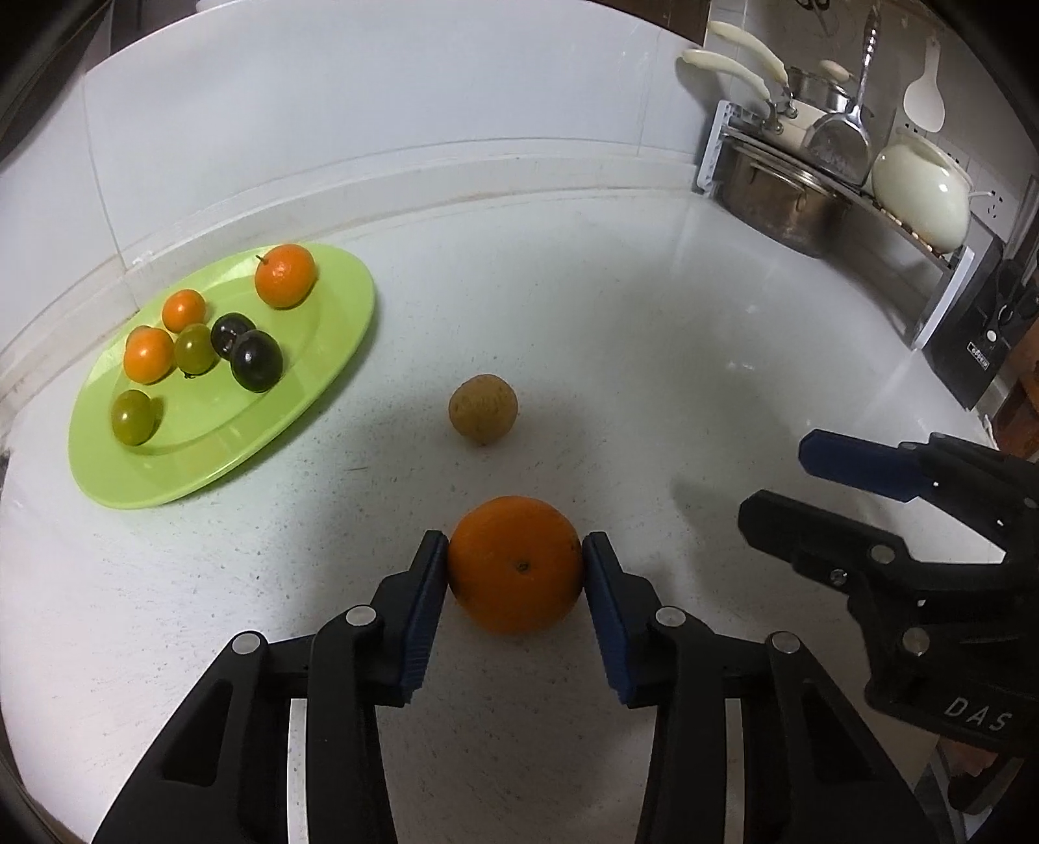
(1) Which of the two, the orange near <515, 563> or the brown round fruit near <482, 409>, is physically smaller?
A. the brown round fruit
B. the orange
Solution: A. the brown round fruit
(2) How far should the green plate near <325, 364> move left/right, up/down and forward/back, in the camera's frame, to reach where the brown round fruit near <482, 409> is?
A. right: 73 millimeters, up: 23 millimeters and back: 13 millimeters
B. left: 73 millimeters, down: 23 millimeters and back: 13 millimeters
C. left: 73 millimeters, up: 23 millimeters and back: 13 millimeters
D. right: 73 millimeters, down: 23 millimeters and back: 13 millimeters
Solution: D. right: 73 millimeters, down: 23 millimeters and back: 13 millimeters
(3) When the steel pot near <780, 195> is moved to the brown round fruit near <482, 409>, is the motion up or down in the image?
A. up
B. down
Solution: B. down
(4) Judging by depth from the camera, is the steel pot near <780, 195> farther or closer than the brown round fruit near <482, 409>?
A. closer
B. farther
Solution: B. farther
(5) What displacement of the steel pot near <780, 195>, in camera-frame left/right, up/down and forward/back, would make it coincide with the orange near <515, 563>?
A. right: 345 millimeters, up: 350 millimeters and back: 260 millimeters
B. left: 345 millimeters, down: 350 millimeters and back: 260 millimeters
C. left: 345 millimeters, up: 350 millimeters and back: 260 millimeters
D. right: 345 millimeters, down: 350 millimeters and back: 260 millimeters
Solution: B. left: 345 millimeters, down: 350 millimeters and back: 260 millimeters
